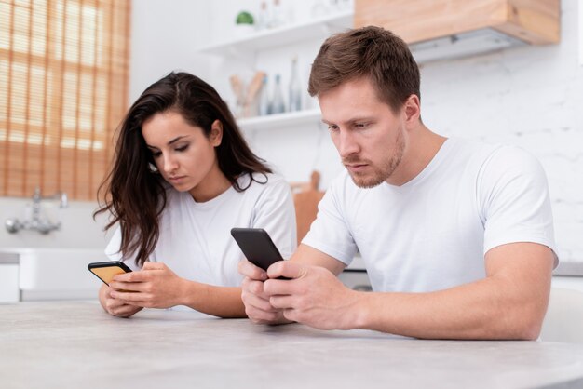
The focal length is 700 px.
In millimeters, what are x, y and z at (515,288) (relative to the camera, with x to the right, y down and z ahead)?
(381, 161, 1196)

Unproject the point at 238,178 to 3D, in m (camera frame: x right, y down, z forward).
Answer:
(-0.16, -0.05, 2.13)

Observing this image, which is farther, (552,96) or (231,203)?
(552,96)

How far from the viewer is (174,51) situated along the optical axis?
4309mm

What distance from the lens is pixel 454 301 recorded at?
1.17 m

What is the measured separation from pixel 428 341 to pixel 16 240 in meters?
2.99

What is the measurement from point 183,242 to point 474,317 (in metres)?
1.12

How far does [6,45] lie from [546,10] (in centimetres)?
263

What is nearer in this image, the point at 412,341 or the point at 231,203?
the point at 412,341

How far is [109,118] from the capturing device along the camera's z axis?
13.2ft

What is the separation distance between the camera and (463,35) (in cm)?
269

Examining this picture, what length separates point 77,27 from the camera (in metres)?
3.89

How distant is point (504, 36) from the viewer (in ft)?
8.79

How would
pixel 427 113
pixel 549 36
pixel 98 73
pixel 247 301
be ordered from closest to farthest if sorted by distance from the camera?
1. pixel 247 301
2. pixel 549 36
3. pixel 427 113
4. pixel 98 73

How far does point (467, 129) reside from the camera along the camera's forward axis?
304cm

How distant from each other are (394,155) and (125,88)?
2.87 m

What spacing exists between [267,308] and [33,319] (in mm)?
473

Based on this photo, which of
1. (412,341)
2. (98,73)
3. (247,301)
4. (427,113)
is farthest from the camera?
(98,73)

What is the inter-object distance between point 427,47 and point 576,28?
1.88ft

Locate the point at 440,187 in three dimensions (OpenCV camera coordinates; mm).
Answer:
(330, -15, 1554)

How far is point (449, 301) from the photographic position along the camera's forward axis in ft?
3.83

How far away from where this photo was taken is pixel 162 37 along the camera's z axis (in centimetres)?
425

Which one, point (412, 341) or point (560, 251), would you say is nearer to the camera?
point (412, 341)
